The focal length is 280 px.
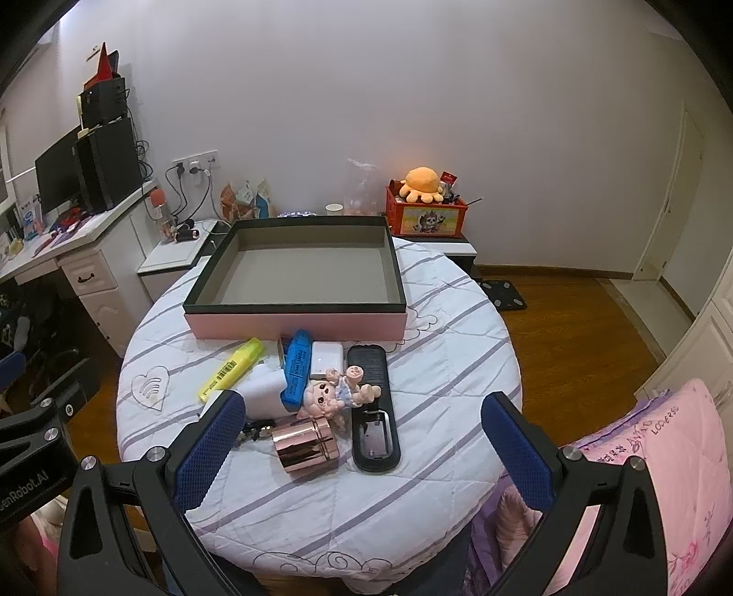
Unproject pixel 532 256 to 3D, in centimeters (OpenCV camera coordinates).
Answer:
(115.2, -39.3, 163.0)

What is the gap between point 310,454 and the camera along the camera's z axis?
8.70 inches

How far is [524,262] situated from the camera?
1662 mm

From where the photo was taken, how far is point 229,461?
0.763 ft

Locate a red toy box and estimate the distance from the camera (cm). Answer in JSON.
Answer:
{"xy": [426, 218], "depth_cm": 114.0}

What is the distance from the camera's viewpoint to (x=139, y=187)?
2.961 ft

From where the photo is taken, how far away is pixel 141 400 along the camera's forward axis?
26.4cm

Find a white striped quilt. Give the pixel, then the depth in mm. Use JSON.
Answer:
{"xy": [440, 413], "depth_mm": 281}

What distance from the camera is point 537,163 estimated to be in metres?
1.17

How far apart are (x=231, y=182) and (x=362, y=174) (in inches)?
24.32

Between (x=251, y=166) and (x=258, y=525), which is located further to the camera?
(x=251, y=166)

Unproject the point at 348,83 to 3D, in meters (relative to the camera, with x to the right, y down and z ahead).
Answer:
(-0.053, -0.959, 0.886)

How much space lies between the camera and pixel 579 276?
1.79 meters

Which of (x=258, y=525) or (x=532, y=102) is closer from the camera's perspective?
(x=258, y=525)

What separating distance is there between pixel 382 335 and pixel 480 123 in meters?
1.27

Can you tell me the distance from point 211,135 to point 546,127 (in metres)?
1.67

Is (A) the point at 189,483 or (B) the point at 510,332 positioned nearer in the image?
(A) the point at 189,483

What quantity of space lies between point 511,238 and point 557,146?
2.191ft

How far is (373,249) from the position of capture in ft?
1.67
